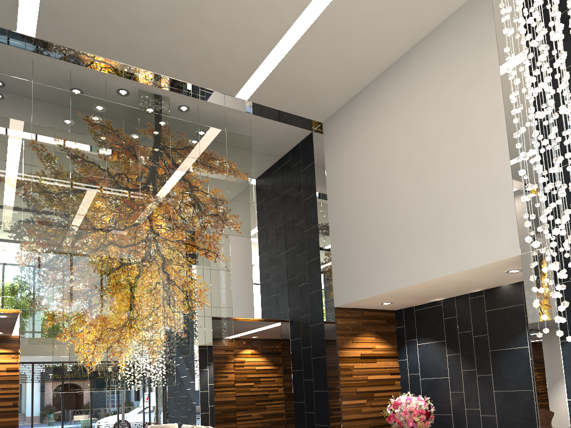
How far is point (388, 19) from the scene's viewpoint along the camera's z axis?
664cm

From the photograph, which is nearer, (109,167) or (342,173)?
(109,167)

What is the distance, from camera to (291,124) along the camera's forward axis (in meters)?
8.71

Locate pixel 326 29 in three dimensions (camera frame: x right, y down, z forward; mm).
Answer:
(510, -2219, 6734)

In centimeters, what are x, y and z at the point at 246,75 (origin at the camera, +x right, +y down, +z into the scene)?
(-55, -189, 747)

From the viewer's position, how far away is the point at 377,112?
24.6ft

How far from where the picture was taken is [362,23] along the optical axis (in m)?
6.68

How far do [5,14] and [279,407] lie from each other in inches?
353

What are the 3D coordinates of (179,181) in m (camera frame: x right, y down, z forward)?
(-1.56, -0.46, 7.45)

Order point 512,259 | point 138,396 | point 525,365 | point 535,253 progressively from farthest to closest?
point 138,396
point 525,365
point 512,259
point 535,253

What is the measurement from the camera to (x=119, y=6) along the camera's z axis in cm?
622

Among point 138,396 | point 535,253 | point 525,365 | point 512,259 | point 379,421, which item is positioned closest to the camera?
point 535,253

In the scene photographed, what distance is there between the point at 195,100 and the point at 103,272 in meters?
3.06

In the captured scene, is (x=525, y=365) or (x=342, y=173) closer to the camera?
(x=525, y=365)

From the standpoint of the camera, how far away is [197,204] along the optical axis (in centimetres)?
747

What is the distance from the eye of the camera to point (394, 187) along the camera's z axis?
6931mm

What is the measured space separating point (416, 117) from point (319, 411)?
181 inches

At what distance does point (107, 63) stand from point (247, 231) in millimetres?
2907

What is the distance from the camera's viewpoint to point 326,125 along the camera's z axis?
28.3 ft

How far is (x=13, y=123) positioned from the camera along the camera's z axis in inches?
256

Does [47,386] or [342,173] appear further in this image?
[342,173]

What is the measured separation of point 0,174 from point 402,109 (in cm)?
520

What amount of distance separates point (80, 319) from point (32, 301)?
1.88 ft
